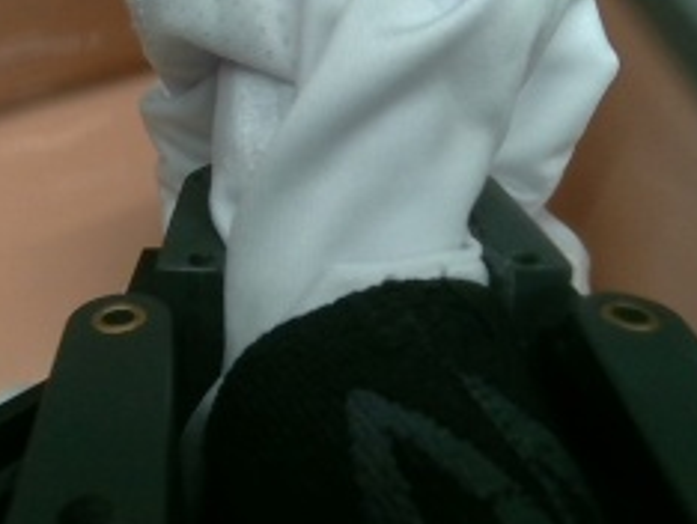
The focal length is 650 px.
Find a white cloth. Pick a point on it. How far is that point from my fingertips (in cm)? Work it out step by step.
Where the fingertips would meet: at (324, 213), depth ≈ 11.2 cm
White cloth: at (376, 49), depth ≈ 8.0 cm
Ahead = object depth - fingertip depth = 8.0 - 11.2 = -3.2 cm
Right of the fingertips ≈ 0.3 cm
Down from the fingertips ≈ -2.2 cm
Distance = √(ahead² + right² + down²) = √((-3.2)² + 0.3² + (-2.2)²) = 3.9 cm
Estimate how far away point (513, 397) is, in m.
0.064
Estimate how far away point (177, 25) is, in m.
0.094
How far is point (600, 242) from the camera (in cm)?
14.0
